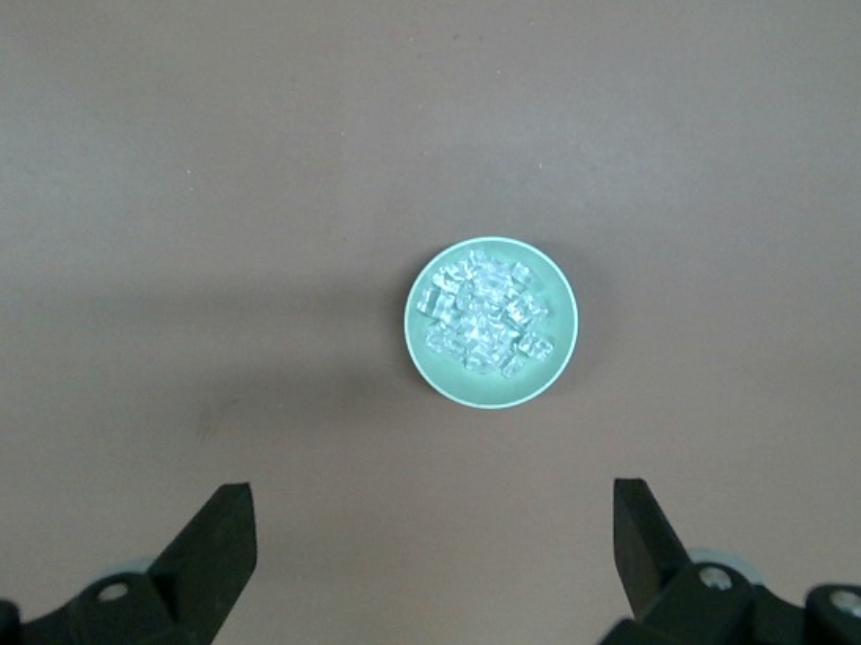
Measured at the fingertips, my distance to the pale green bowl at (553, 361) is 33.4 centimeters.
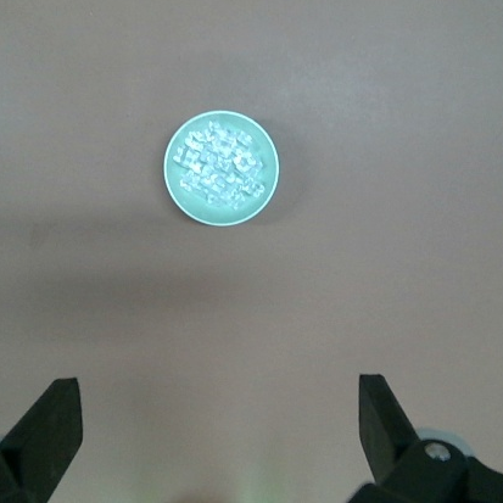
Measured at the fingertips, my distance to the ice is 43.1 centimeters.
